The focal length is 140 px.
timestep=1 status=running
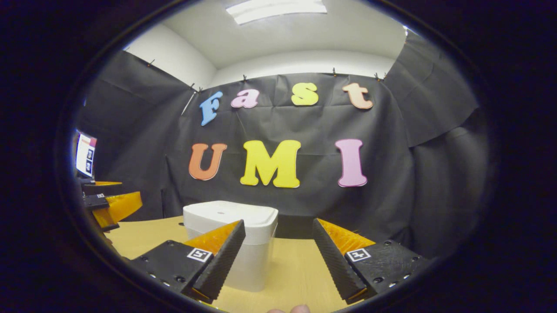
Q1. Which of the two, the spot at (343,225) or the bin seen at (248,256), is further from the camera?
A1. the spot at (343,225)

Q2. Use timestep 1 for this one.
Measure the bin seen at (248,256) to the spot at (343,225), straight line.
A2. 61.8 centimetres

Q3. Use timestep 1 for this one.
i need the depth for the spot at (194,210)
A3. 24.0 centimetres

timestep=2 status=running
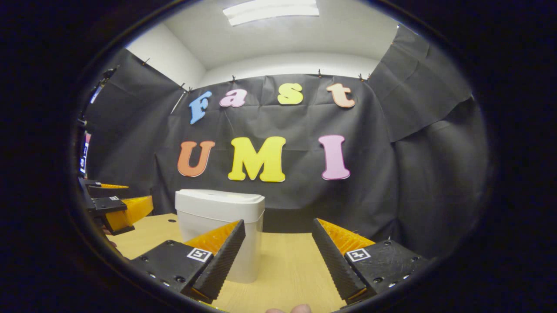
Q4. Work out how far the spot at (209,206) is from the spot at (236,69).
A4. 237.6 centimetres

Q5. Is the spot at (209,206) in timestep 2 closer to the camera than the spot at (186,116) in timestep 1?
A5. yes

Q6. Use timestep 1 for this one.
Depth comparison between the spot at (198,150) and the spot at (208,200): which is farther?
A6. the spot at (198,150)

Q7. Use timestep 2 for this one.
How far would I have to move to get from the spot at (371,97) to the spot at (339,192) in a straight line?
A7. 80.4 centimetres

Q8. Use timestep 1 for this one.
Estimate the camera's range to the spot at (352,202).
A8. 62.9 centimetres

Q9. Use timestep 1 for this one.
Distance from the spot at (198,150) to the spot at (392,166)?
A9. 129.8 centimetres

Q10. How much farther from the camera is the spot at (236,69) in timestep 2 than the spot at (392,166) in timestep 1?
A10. 110.3 centimetres

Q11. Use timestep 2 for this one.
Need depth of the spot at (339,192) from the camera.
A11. 70.0 centimetres

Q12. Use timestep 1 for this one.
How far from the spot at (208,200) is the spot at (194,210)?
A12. 64.4 centimetres

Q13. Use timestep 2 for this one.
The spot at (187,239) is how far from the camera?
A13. 22.0 centimetres

